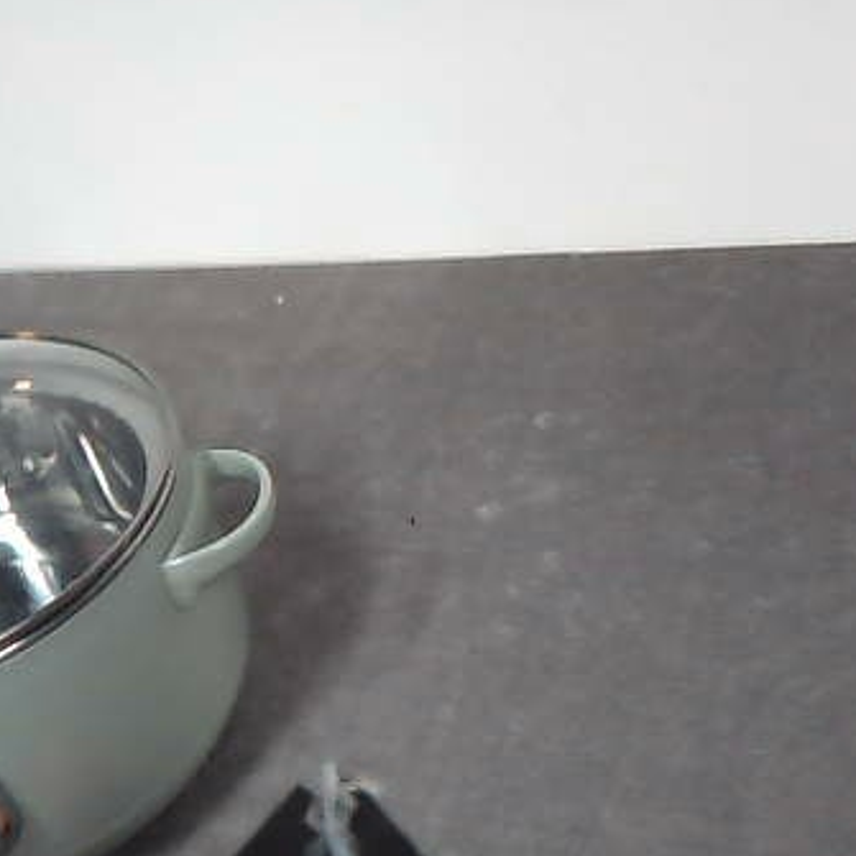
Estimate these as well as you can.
### How far does the hand need to go straight ahead to be even with the pot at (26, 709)? Answer in inches. Reply in plain English.
9.4 in ahead.

### Where does the pot sit laterally compared with the fingertips? Answer in inches. Reply in plain English.
Best guess: 4.2 in to the left.

